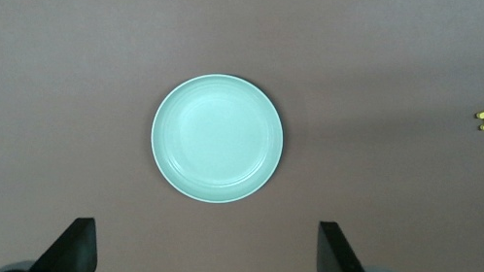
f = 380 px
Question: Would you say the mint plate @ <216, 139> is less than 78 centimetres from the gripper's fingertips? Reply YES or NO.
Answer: YES.

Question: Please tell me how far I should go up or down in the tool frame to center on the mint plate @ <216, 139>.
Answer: 4.0 centimetres down.

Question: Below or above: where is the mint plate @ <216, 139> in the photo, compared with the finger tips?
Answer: Above.

